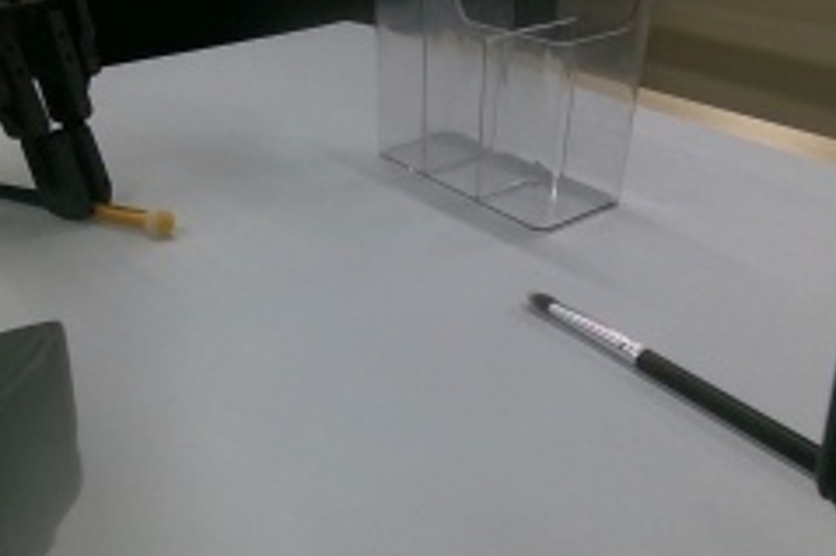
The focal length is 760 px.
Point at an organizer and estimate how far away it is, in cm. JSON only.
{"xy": [508, 36], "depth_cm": 31.6}
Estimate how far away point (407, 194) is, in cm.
38.7
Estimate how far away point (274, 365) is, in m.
0.266
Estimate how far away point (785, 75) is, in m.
1.435
